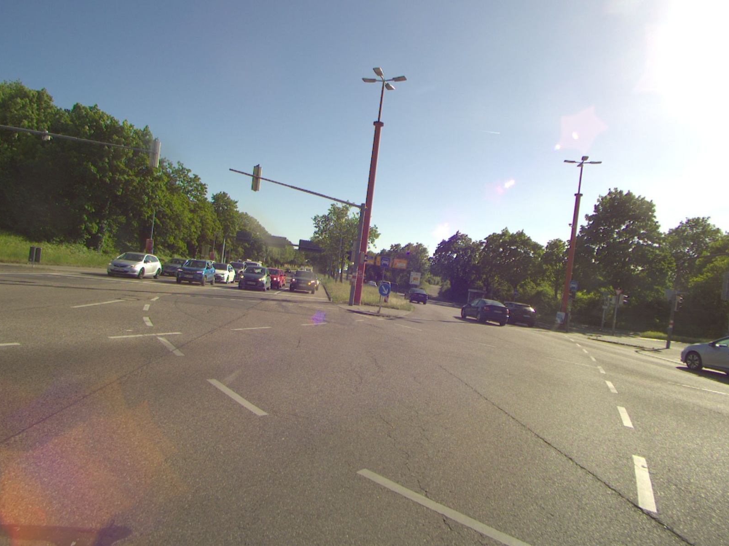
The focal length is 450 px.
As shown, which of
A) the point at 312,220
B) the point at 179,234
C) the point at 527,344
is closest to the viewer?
the point at 527,344

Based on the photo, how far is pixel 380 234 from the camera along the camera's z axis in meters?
61.3

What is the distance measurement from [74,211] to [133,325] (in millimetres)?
34671

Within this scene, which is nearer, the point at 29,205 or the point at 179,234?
the point at 29,205

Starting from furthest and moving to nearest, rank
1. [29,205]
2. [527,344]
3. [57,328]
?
1. [29,205]
2. [527,344]
3. [57,328]

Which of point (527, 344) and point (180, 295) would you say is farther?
point (180, 295)

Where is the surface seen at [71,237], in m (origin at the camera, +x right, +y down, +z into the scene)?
(-26.05, -3.01, 40.03)

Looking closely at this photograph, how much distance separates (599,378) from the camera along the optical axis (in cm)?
1040

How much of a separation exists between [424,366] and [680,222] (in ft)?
237

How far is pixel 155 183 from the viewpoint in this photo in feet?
138

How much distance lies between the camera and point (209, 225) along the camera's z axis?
62.4m

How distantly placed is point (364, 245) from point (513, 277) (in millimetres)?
42901

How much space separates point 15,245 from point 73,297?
25.8m

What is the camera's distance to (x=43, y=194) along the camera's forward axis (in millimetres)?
36002

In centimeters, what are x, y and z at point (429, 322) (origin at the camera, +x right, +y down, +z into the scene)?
(305, 225, 2086)

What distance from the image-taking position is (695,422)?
7.13m

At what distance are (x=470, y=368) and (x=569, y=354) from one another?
802cm

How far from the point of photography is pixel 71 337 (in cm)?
733

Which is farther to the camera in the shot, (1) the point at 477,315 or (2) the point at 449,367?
(1) the point at 477,315

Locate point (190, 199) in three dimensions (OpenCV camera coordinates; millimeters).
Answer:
(-25109, -10253, 65094)

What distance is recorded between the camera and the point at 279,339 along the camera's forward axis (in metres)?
9.86

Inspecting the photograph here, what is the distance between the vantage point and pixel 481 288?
258 feet

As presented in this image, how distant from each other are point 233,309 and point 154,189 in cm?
3168
